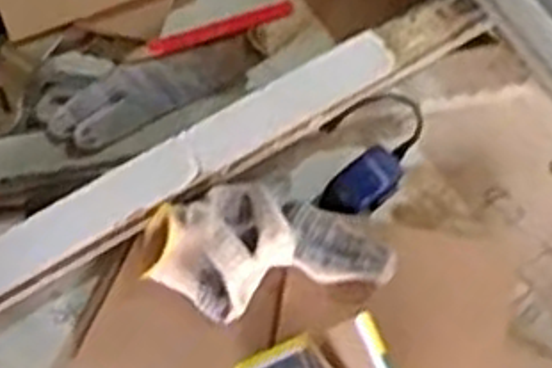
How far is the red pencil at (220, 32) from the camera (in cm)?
85.6
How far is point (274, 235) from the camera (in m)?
0.752
